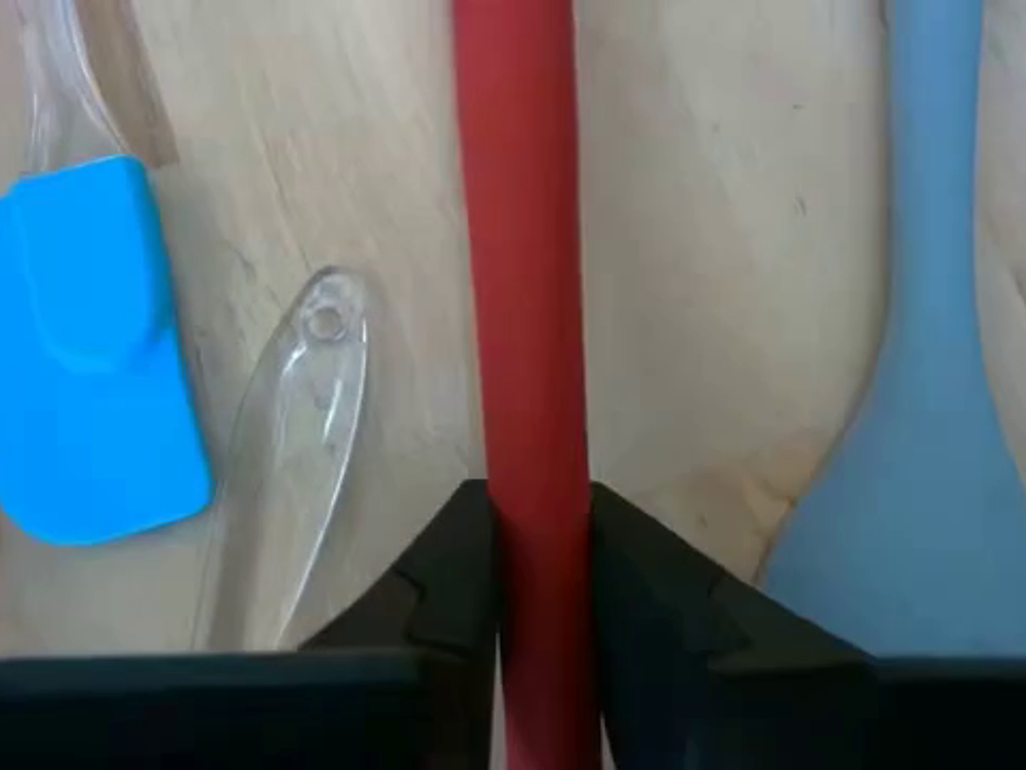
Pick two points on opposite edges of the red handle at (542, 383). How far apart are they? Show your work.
Physical size: about 1.3 cm
Edge pixels: (482, 386), (583, 382)
Apparent size = sqrt((583 - 482)^2 + (386 - 382)^2) = 101 px
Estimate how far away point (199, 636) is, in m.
0.099
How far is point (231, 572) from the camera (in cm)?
10.1
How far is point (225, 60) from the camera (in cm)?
11.2
